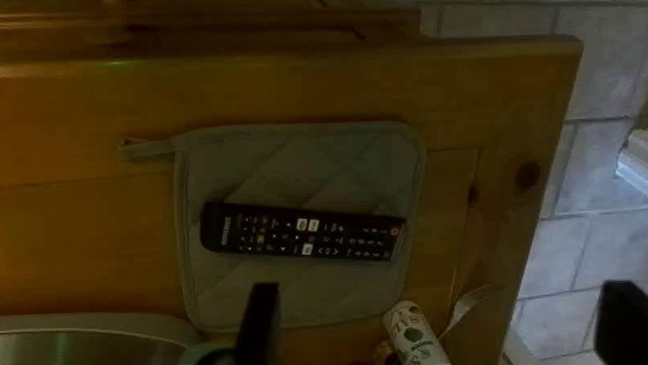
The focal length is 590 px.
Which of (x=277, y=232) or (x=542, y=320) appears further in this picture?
(x=542, y=320)

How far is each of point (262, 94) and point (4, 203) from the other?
20.3 cm

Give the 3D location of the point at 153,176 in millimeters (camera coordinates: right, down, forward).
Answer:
(-129, -4, 451)

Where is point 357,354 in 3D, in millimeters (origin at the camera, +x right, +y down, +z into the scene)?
(35, 179, 603)

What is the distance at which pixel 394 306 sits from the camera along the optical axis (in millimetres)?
578

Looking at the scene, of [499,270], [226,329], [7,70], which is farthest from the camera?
[499,270]

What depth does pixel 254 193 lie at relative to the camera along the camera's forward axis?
0.472 metres

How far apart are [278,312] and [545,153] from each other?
0.453 meters

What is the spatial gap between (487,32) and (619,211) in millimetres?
773

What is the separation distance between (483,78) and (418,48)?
2.46 inches

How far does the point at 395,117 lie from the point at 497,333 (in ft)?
0.988

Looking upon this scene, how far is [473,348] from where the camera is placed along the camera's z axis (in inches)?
25.33

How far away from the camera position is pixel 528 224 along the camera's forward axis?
1.898 ft

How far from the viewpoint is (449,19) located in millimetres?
1361

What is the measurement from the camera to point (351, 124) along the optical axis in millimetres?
466

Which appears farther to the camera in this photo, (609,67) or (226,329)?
(609,67)

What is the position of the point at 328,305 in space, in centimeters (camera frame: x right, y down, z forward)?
(0.5, 11.6, 55.0)

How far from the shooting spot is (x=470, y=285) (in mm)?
599

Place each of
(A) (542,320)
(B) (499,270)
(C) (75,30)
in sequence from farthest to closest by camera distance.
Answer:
(A) (542,320), (B) (499,270), (C) (75,30)

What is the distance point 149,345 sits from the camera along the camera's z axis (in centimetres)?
47.5

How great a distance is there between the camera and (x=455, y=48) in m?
0.472

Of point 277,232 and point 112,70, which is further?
point 277,232

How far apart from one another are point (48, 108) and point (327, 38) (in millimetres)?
211
